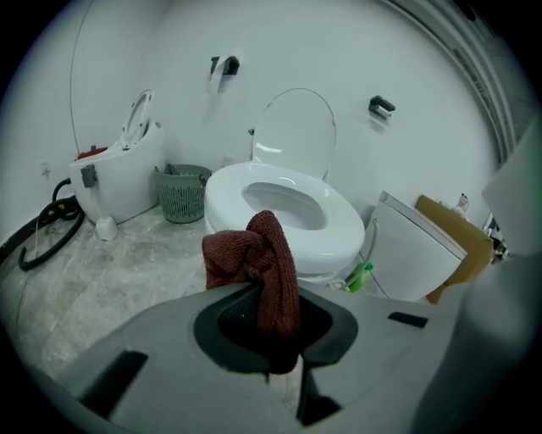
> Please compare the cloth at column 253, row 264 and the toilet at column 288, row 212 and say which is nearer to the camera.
It's the cloth.
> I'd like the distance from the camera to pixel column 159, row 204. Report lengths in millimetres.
Looks like 794 millimetres.
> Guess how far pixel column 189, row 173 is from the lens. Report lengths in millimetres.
Estimated at 824 millimetres.
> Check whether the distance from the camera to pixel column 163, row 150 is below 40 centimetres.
no
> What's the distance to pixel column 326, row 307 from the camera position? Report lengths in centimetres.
Pixel column 326, row 307 sits about 6.0 centimetres away.
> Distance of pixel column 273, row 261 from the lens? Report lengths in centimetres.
I'd say 8.9 centimetres.
